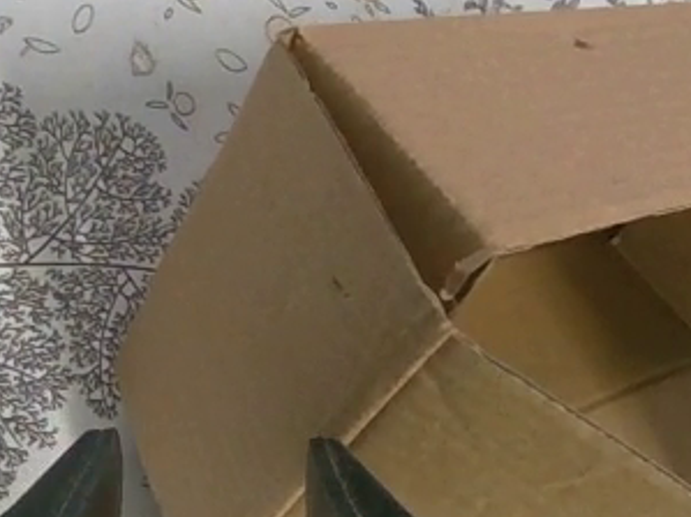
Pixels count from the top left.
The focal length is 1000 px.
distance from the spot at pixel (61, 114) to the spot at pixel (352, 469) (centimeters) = 12
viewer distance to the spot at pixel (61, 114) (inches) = 8
